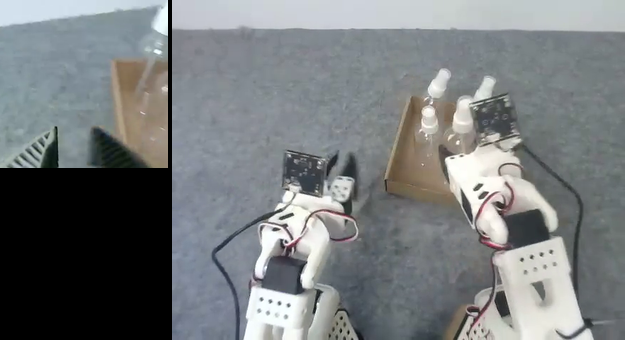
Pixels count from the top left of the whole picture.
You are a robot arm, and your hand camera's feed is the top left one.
The distance from the camera to the point at (67, 35) is 44 centimetres.
In the comparison between the point at (53, 11) and the point at (125, 164), the closer to the camera is the point at (125, 164).
Of the point at (98, 33) and the point at (109, 0), the more remote from the camera is the point at (109, 0).
The point at (98, 33) lies at a distance from the point at (53, 11) of about 15 centimetres.
